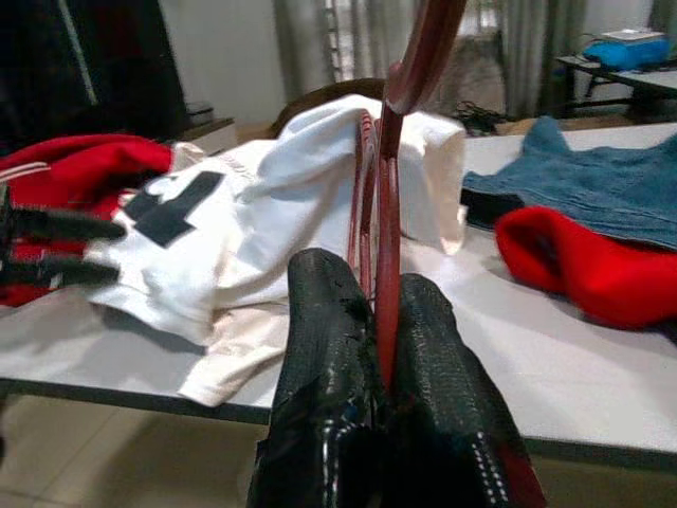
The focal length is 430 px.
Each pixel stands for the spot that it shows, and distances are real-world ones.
Distance from point (x=158, y=396) to point (x=77, y=346)?
=> 116 mm
Distance from point (x=90, y=181) to point (x=233, y=256)?
=> 262 mm
Distance from point (x=532, y=310) to point (x=527, y=212)?
=> 75 mm
How far into the scene is point (x=233, y=256), counting from the camera?
=> 326 mm
Between point (x=90, y=181) and point (x=449, y=286), which is nearer the lens?
=> Point (x=449, y=286)
Given point (x=158, y=396) and point (x=527, y=212), return the one closer to the camera.
=> Point (x=158, y=396)
How far is point (x=532, y=310) from where the picture was taken?
=> 307 mm
I want to know how far point (x=77, y=346) is from the camera.
=> 348 mm
